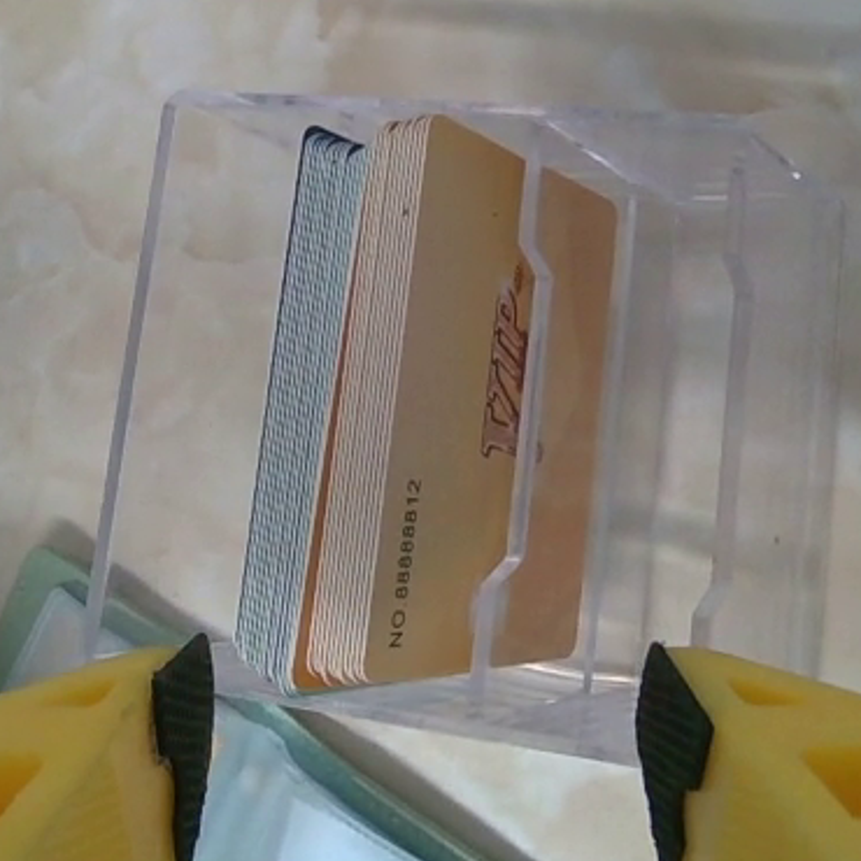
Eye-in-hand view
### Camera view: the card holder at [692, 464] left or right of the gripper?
Right.

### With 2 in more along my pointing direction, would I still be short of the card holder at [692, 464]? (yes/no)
Yes.

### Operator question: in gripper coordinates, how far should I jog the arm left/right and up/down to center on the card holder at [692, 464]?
Right: 2.2 in and down: 1.2 in.

